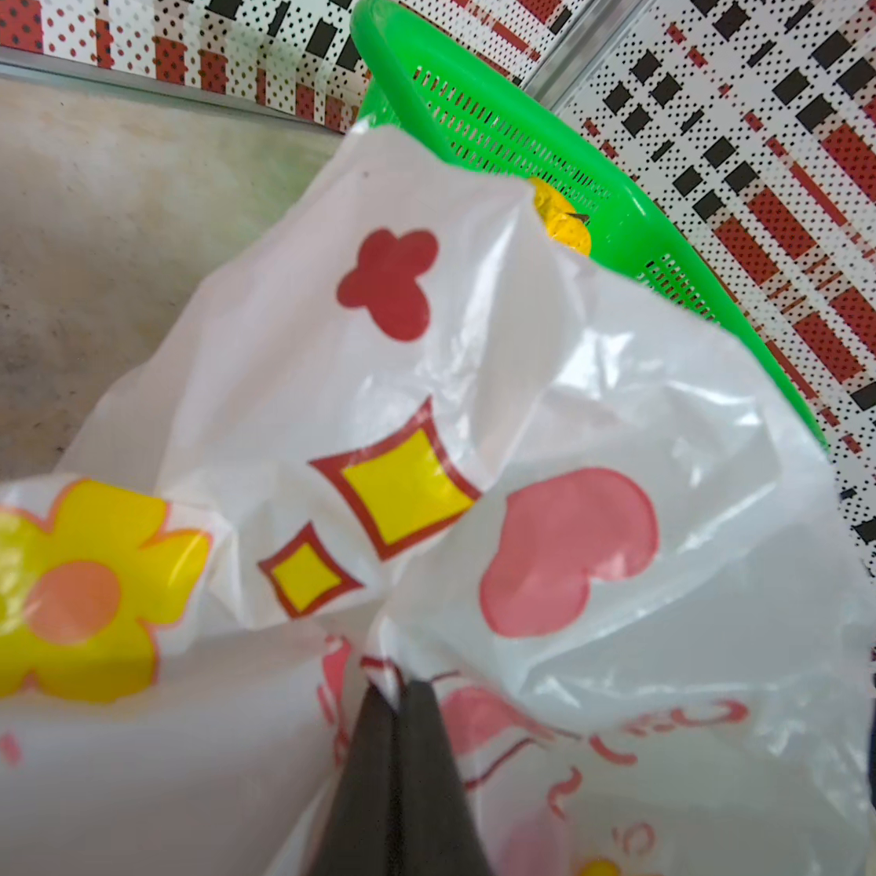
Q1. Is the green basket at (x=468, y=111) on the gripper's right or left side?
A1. right

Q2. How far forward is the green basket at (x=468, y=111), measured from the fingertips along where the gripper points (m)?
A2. 0.310 meters

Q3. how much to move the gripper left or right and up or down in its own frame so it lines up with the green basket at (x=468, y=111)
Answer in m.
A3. right: 0.047 meters and up: 0.095 meters

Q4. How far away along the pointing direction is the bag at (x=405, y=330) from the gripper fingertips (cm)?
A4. 1.6 centimeters

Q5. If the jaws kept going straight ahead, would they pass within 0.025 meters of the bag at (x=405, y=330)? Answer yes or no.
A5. no

